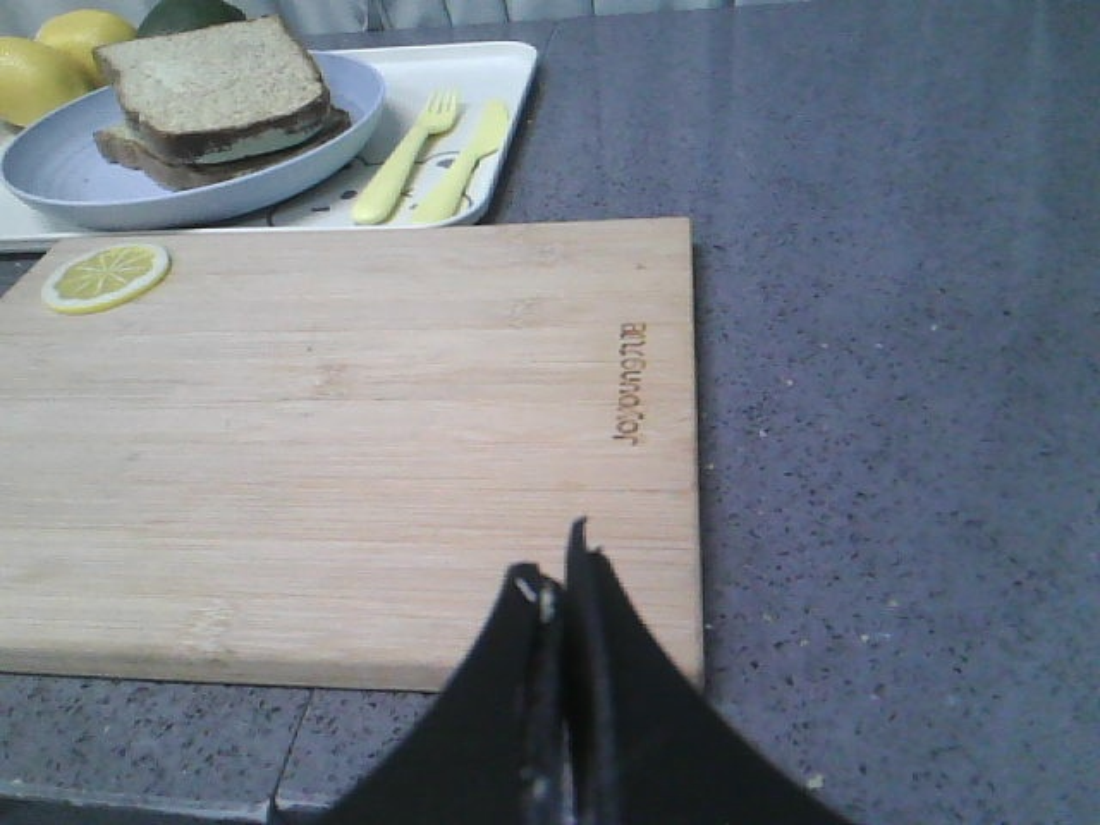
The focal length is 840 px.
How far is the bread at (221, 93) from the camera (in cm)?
44.9
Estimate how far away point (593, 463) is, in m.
0.29
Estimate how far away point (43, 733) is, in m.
0.25
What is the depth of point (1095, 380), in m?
0.31
